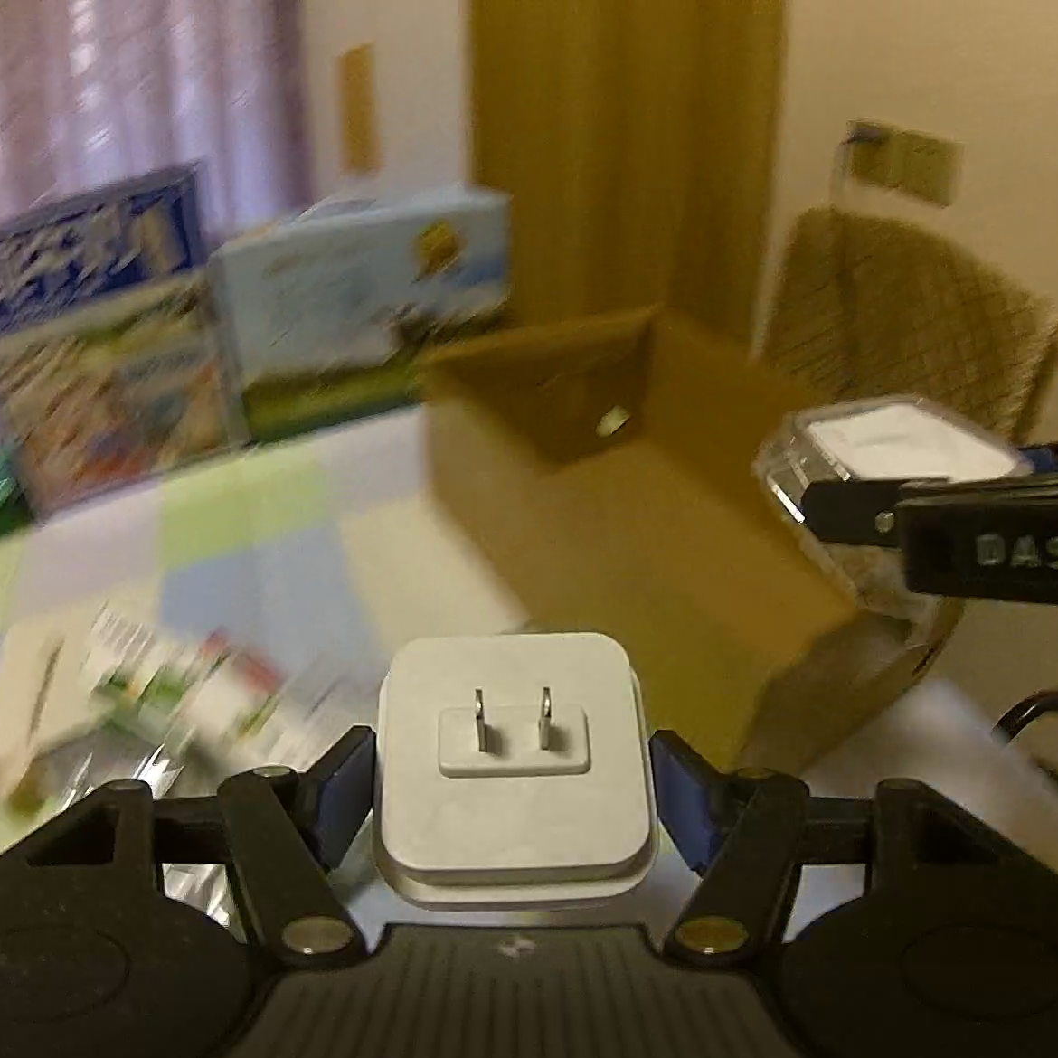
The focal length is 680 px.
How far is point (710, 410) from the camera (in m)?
0.514
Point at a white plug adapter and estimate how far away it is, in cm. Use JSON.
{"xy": [513, 785], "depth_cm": 13.3}
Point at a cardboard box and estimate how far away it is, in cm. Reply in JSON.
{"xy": [332, 299], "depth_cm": 55.4}
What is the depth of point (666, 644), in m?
0.290
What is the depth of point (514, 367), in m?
0.493
